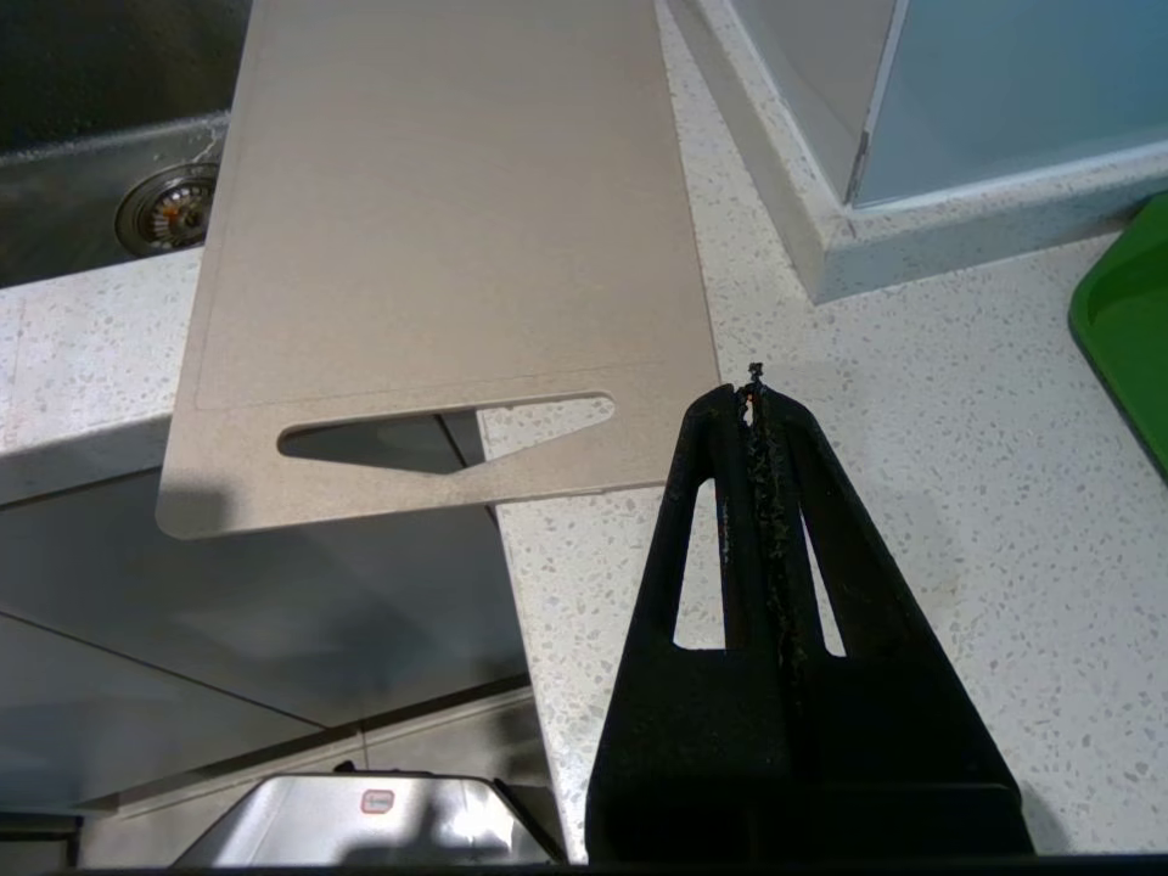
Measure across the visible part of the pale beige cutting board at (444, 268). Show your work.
Physical size ≈ 24.5 cm
Opposite edges: (202, 268), (698, 268)
Size in pixels = 698 - 202 = 496 px
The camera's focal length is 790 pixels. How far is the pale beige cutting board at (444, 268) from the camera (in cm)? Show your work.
Depth = focal length * physical size / size in pixels = 790 * 24.5 / 496 = 39.0 cm
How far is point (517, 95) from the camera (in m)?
0.426
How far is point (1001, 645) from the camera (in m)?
0.304
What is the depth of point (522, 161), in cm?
40.8
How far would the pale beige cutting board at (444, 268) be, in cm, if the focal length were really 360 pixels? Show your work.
Depth = focal length * physical size / size in pixels = 360 * 24.5 / 496 = 17.8 cm
